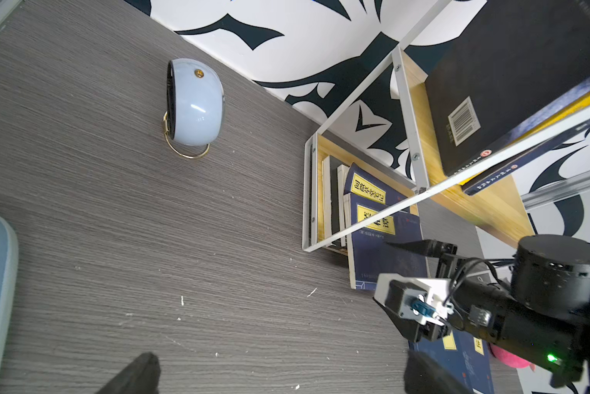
1. Which side of the black book at pixel (534, 53), left or right as the camera sees it, would you poke so that it slides closer to the navy book at pixel (375, 257)?
Options: left | right
right
2. Suppose the navy book at pixel (375, 257) and the black book at pixel (534, 53) were shifted, keeping their distances from the camera, so it looked straight through both. Which would be in front, the black book at pixel (534, 53) or the navy book at pixel (375, 257)?
Options: the navy book | the black book
the black book
3. Pushing a blind up over this picture from the bottom, which disappears first: the navy book at pixel (375, 257) or the black book at pixel (534, 53)?
Options: the navy book | the black book
the navy book
4. Which side of centre would the black book at pixel (534, 53) appear on in a copy of this photo wrongly mirrored left-to-right once, right or left?
Options: right | left
left
